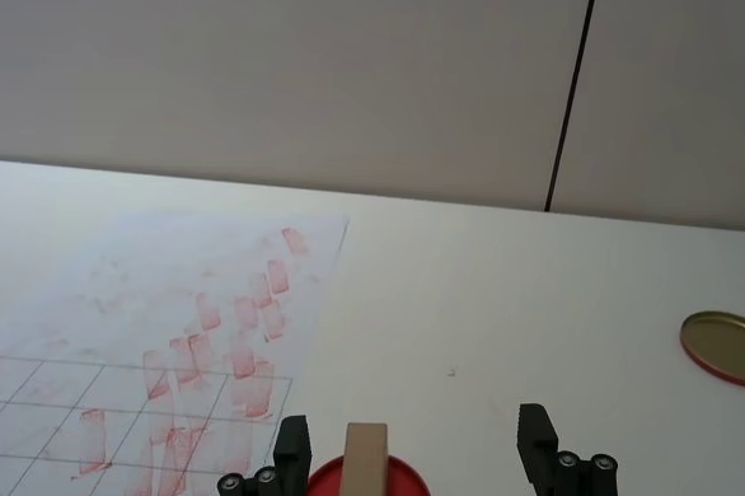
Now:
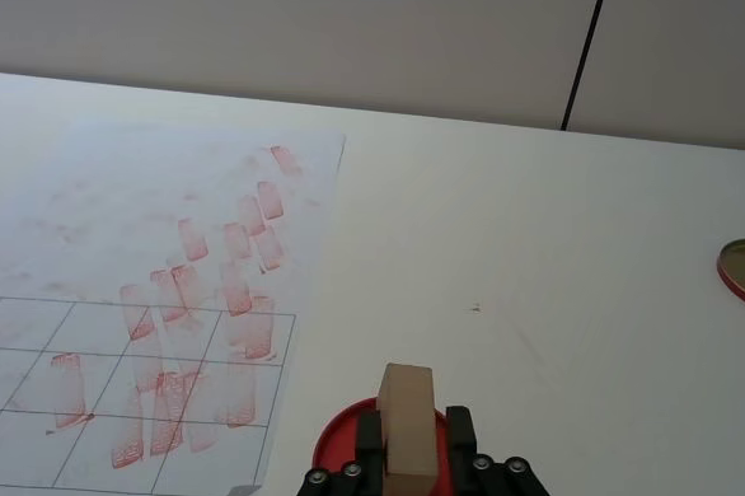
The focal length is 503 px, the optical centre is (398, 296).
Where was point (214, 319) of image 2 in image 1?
[221, 382]
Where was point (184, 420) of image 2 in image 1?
[189, 470]
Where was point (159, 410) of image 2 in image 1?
[168, 460]
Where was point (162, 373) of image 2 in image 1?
[172, 428]
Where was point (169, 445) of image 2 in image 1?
[174, 492]
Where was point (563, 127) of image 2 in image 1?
[547, 208]
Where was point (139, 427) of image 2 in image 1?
[149, 475]
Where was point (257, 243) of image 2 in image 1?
[263, 315]
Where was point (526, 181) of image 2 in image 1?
[508, 258]
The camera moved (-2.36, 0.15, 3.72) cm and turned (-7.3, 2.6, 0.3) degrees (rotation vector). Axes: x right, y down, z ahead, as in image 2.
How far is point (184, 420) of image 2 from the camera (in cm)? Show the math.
In image 1: (189, 470)
Lens distortion: small
Corrected for the turn = (189, 470) rotated by (7.3, -2.6, -0.3) degrees = (170, 405)
Disparity in y = 405 - 420 = -15 px
Pixels from centre = 405 - 296 = 109 px
Depth = (focal length * move down - pixels from centre * move ahead) / disparity = (503 * 0.15 - 109 * 3.72) / (-15) = (75.45 - 405.48) / (-15) = -330.03 / (-15) = 22.0 cm
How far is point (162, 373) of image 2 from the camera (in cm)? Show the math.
In image 1: (172, 428)
Lens distortion: small
Corrected for the turn = (172, 428) rotated by (7.3, -2.6, -0.3) degrees = (151, 365)
Disparity in x = 151 - 162 = -11 px
Pixels from centre = 151 - 398 = -247 px
Depth = (focal length * move right - pixels from centre * move ahead) / disparity = (503 * (-2.36) - (-247) * 3.72) / (-11) = (-1187.08 - (-918.84)) / (-11) = -268.24 / (-11) = 24.4 cm
